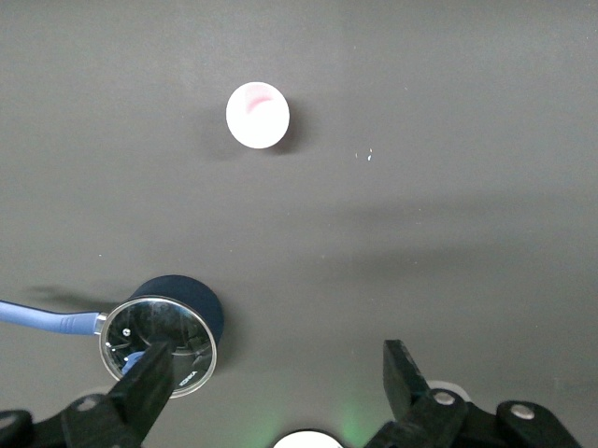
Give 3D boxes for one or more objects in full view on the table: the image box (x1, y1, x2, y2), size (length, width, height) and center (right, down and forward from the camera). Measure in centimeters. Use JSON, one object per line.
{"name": "white ball", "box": [226, 82, 290, 148], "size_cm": [7.6, 7.4, 8.1], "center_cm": [-4.9, -14.1, 47.2]}

